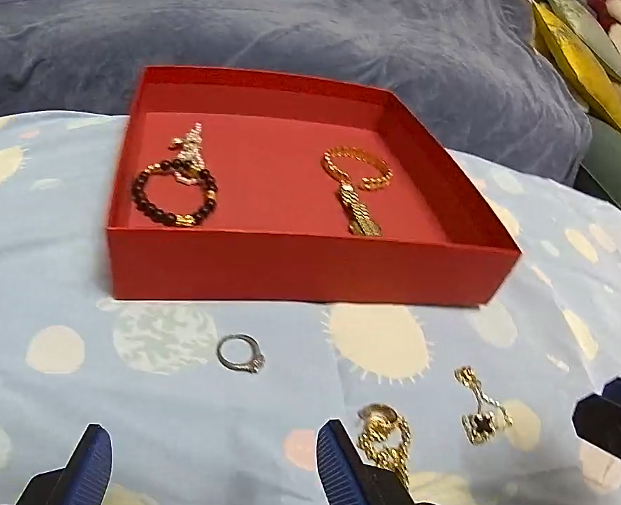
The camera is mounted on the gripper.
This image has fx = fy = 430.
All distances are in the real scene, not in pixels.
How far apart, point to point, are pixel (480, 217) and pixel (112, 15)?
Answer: I'd say 74.6 cm.
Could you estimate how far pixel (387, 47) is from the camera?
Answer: It's about 86.4 cm away.
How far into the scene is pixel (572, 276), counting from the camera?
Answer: 36.5 cm.
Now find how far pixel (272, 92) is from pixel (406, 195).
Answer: Roughly 15.6 cm in a straight line.
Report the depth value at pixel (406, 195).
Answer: Roughly 36.0 cm.
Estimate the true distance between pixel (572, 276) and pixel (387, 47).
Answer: It's about 68.2 cm.
